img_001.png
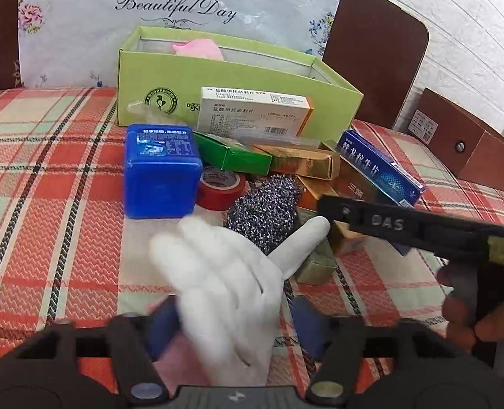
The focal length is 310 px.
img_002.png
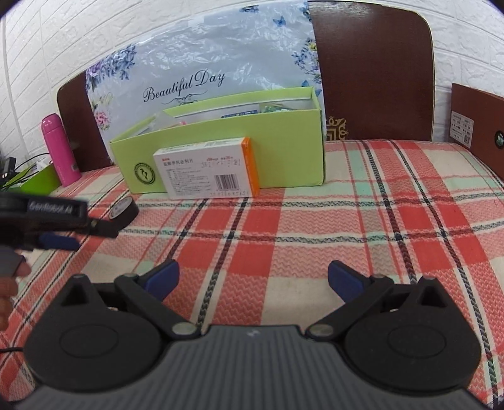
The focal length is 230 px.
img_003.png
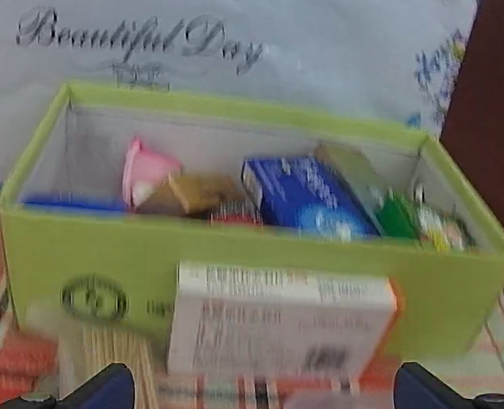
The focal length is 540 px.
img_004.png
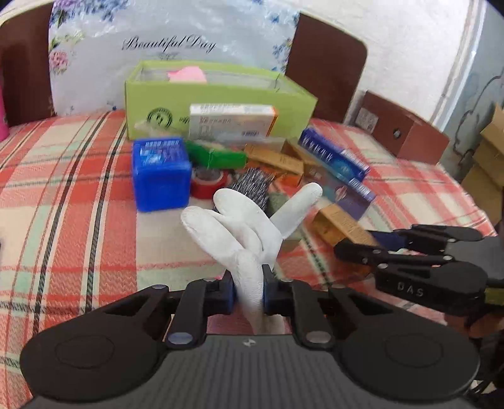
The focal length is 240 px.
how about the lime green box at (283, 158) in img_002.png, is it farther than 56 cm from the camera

nope

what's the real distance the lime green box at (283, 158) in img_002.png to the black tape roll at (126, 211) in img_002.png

19.3 cm

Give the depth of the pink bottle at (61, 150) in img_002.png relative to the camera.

43.7 cm

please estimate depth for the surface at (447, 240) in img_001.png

12.9 cm

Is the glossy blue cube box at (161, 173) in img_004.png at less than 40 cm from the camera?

yep

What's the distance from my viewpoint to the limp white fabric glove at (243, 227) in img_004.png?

15.7 cm

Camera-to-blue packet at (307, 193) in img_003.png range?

33.7 cm

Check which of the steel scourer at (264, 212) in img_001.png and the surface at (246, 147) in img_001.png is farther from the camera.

the surface at (246, 147) in img_001.png

